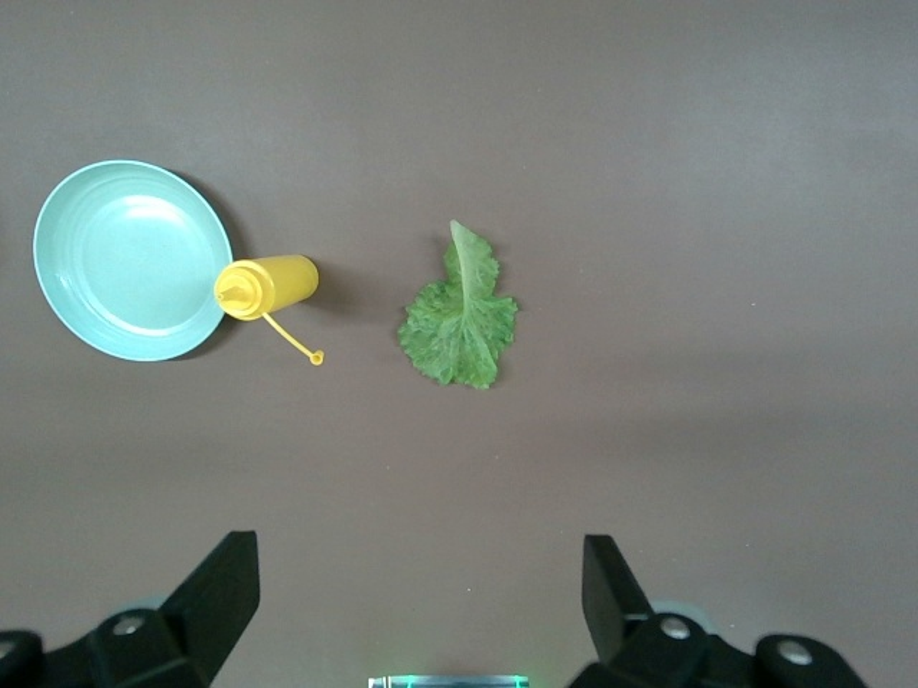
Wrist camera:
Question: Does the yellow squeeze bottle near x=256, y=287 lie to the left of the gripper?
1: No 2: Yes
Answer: 2

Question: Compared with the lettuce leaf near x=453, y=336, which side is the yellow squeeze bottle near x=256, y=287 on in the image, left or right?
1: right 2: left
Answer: 2

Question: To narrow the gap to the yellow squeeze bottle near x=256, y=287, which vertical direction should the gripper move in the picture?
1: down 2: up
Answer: 2

